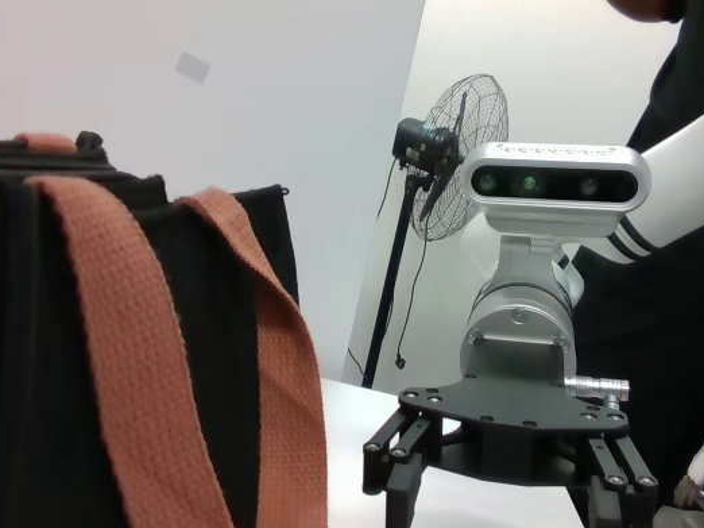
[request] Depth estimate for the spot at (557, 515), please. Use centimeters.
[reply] 59.8 cm
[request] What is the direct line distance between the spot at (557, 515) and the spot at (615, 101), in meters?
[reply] 1.998 m
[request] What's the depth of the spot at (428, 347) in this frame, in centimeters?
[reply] 274.4 cm
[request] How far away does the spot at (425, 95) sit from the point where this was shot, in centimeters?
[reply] 240.6 cm
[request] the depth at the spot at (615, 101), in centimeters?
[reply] 238.4 cm
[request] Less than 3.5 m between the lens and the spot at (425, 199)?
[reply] yes
